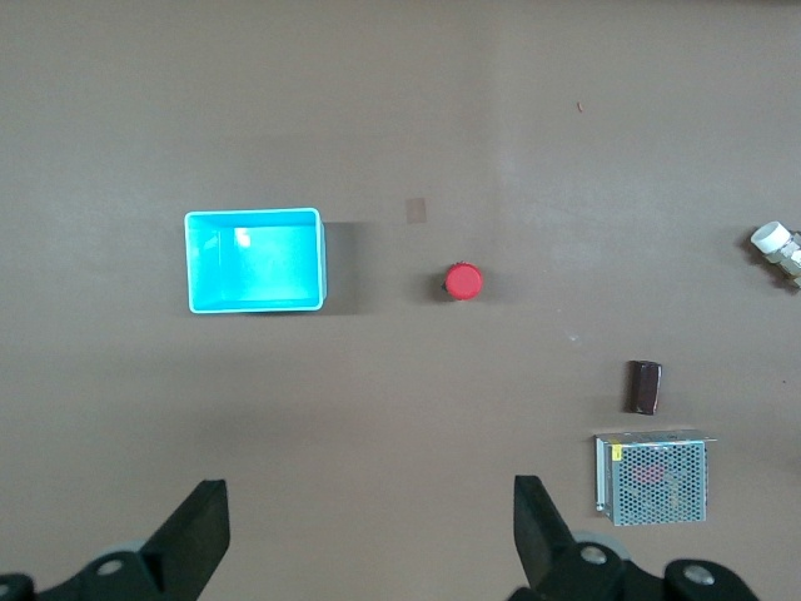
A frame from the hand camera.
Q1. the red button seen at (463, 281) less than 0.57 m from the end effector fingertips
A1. yes

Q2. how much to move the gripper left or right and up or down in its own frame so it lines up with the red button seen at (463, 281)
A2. right: 0.072 m; up: 0.058 m

